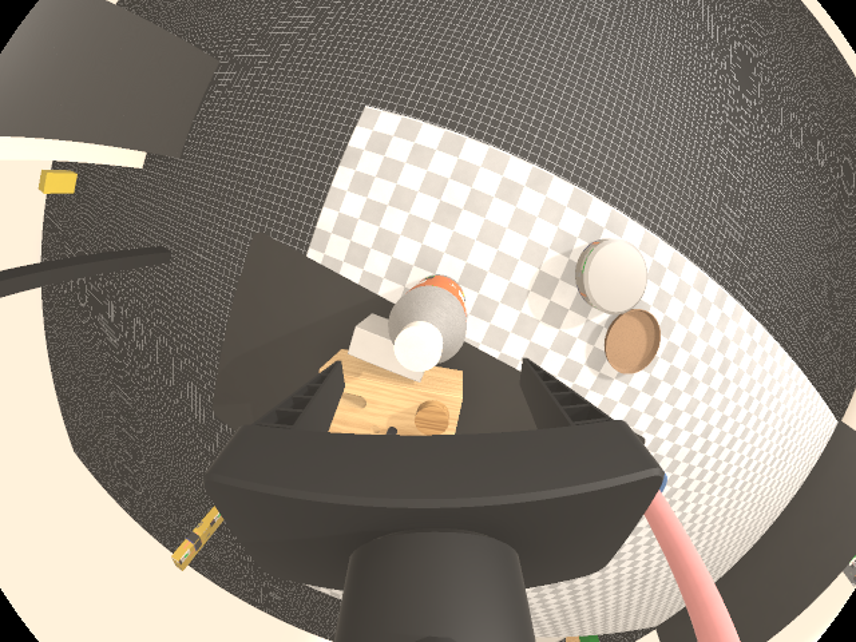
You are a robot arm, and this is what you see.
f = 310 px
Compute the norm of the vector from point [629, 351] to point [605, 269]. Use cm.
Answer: 13 cm
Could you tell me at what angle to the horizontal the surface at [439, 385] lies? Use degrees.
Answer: 90°
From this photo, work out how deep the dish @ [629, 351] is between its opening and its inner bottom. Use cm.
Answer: 1 cm
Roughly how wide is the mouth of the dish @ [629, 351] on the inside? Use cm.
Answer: 8 cm
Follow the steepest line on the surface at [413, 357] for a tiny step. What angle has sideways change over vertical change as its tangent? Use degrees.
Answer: 90°
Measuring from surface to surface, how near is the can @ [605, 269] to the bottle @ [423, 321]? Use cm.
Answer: 13 cm
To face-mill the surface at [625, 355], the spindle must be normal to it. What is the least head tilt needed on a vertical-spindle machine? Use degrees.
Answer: 0°
